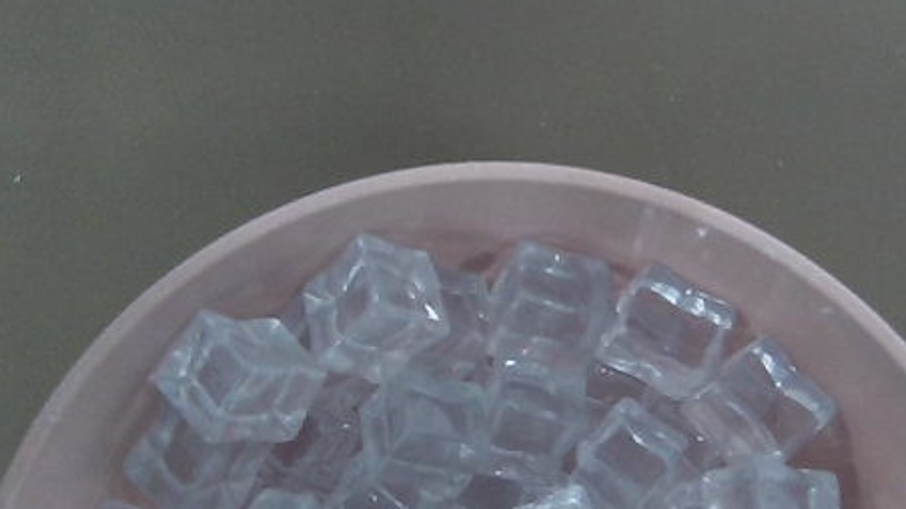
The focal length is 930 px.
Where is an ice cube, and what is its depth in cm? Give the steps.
Pixel: (375, 307)
Opposite edges: (321, 361), (428, 259)
Apparent size = √((428 − 321)² + (361 − 259)²) = 148 px
Physical size ≈ 3.4 cm
Distance from the camera = focal length × physical size / apparent size = 930 × 3.4 / 148 = 21.4 cm
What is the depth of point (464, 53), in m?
0.280
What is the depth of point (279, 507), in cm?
22.0
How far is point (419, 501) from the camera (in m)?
0.227
